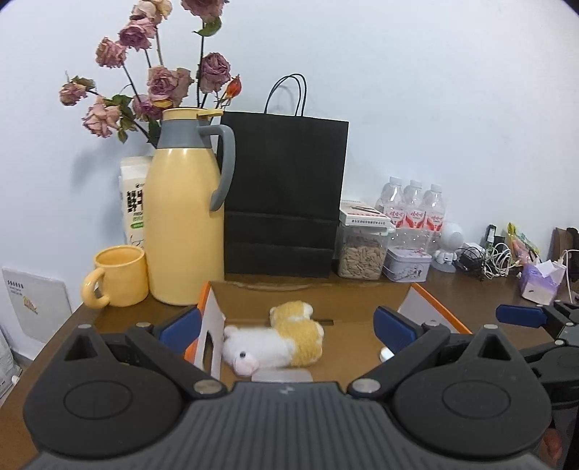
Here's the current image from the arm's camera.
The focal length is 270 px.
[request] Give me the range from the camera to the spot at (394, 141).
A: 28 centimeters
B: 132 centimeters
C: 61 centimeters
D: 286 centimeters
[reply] C
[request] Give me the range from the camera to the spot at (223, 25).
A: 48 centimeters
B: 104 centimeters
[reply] A
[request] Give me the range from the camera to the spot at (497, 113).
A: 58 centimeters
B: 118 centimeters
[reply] A
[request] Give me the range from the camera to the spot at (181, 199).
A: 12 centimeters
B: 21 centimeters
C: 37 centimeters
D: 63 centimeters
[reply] C
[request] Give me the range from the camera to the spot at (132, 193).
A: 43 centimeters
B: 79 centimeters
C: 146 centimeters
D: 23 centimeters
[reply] A
